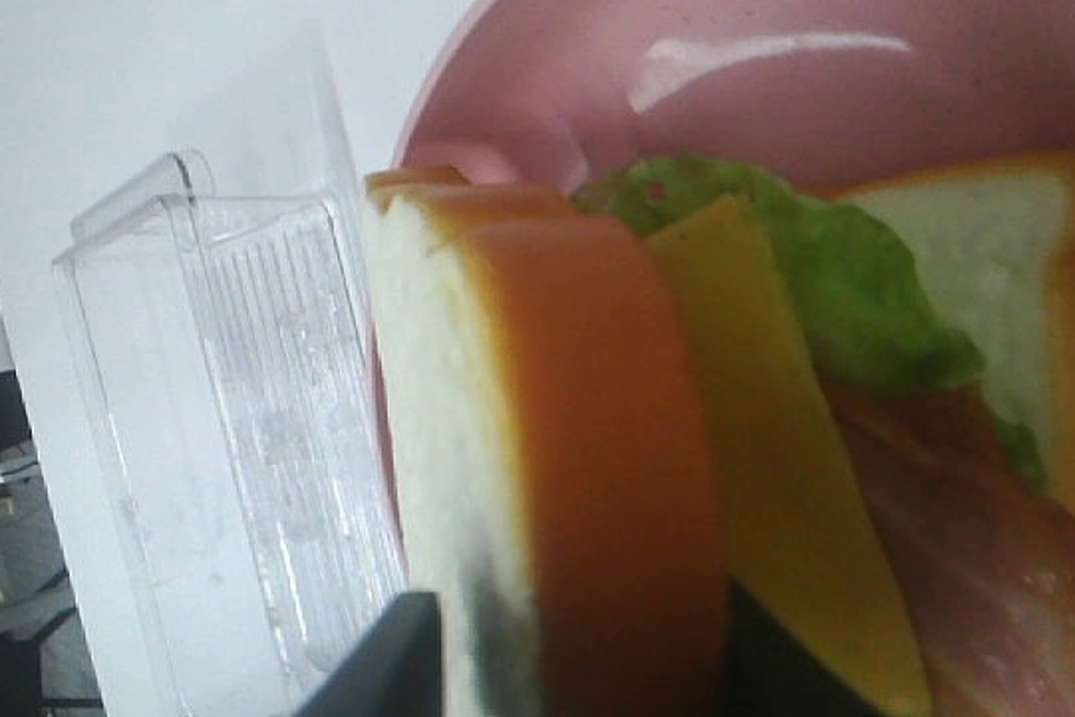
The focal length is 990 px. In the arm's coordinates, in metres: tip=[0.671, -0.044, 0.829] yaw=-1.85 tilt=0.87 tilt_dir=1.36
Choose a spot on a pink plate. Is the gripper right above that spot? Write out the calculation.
Pink plate: at (833, 70)
Spot straight below the gripper: (745, 545)
Gap right in the image ~ -0.024 m, ignoring height (the point only appears right of the landing spot because of the viewpoint)
Gap up in the image ~ 0.061 m
Image right, in the arm's axes = (cos(yaw), sin(yaw)) = (cos(-1.85), sin(-1.85)) = (-0.276, -0.961)
Image up, in the arm's axes = (-sin(yaw), cos(yaw)) = (0.961, -0.276)
Move = gap right * image right + gap up * image up = -0.024 * (-0.276, -0.961) + 0.061 * (0.961, -0.276) = (0.065, 0.006) m
New position = tip + move = (0.671, -0.044) + (0.065, 0.006) = (0.736, -0.038) m
Distance to move = sqrt(0.065**2 + 0.006**2) = 0.065 m
Lined up (within 0.02 m)? 0.065 >= 0.02, so no
